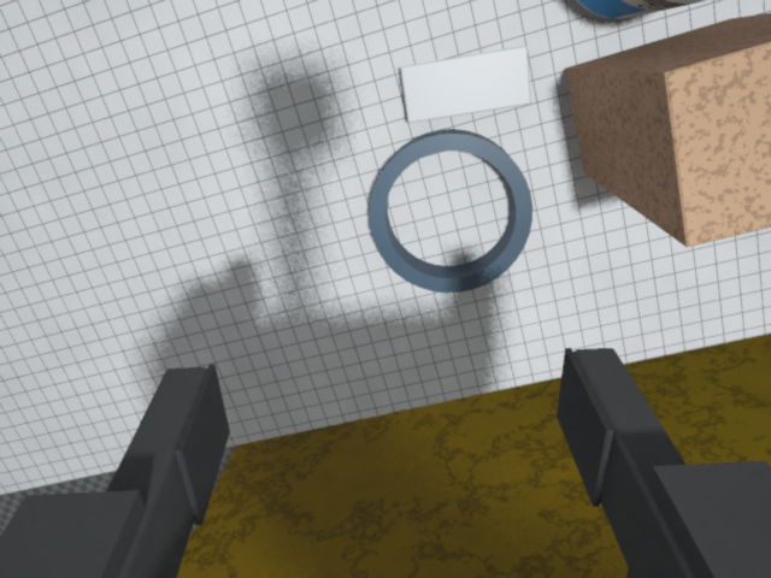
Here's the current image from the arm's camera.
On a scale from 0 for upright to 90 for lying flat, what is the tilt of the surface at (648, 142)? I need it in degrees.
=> approx. 0 deg
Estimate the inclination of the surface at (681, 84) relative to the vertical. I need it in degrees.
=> approx. 90 deg
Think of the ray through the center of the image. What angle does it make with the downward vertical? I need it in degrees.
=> approx. 21 deg
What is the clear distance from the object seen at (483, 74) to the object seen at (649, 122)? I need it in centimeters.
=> approx. 2cm
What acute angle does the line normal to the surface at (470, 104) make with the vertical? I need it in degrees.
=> approx. 0 deg
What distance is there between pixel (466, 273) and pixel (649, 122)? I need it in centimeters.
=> approx. 16cm
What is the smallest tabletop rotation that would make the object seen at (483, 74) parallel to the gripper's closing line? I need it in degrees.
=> approx. 6 deg
